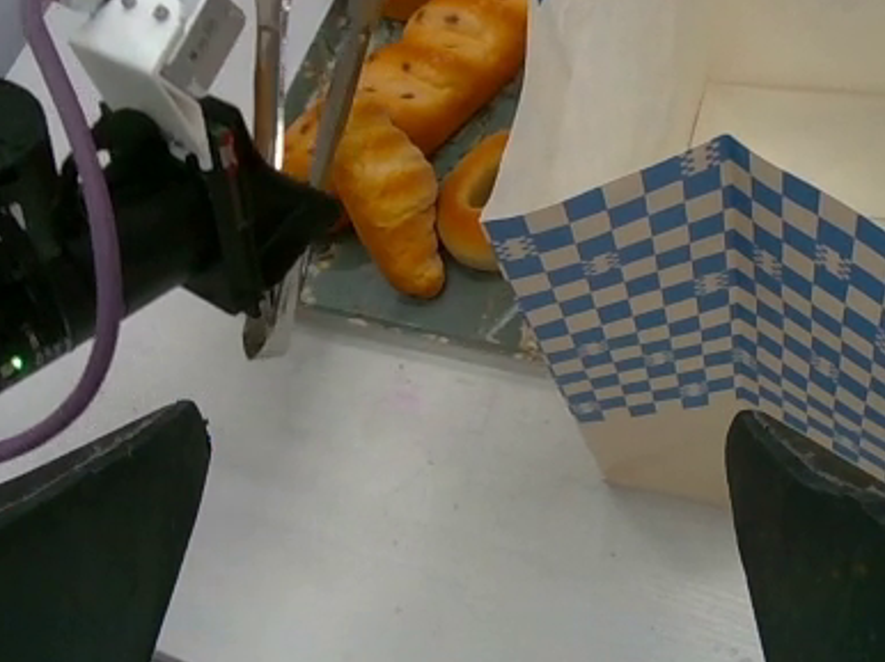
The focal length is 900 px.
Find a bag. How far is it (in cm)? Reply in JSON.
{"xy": [725, 209], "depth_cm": 27.9}
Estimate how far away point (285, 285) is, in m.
0.47
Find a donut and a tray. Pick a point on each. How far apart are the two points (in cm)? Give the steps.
Donut: at (466, 191), depth ≈ 56.4 cm
Tray: at (478, 312), depth ≈ 56.9 cm
Offset in the image plane ≈ 7.6 cm
Depth offset = 56.9 - 56.4 = 0.5 cm
Distance = √(offset in the image plane² + depth offset²) = √(7.6² + 0.5²) = 7.6 cm
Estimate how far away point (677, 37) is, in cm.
43.6
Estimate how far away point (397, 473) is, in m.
0.54
